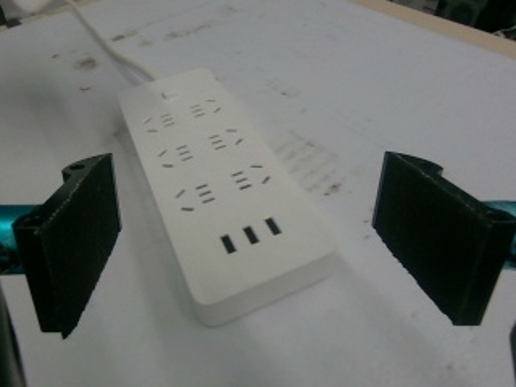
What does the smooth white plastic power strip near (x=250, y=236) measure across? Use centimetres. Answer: 8.3 centimetres
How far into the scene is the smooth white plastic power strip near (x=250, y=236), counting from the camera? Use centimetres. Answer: 19.8 centimetres
